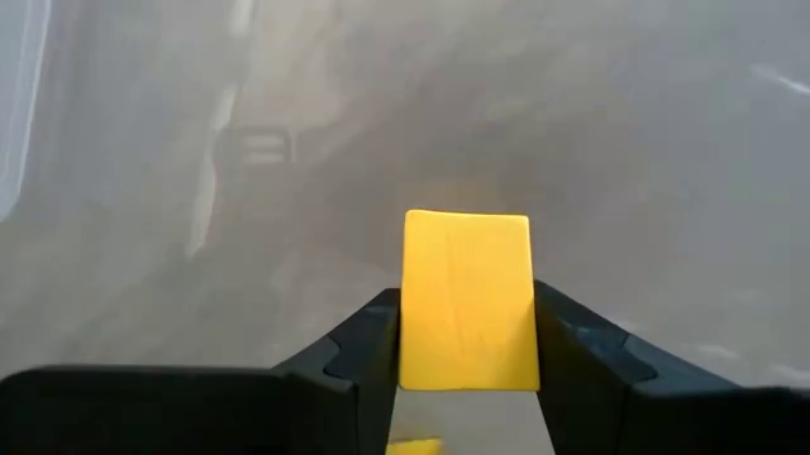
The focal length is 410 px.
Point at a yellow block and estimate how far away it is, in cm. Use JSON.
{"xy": [467, 301], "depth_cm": 8.8}
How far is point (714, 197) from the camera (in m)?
0.118
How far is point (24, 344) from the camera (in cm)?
12.2
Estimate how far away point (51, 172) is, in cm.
10.3
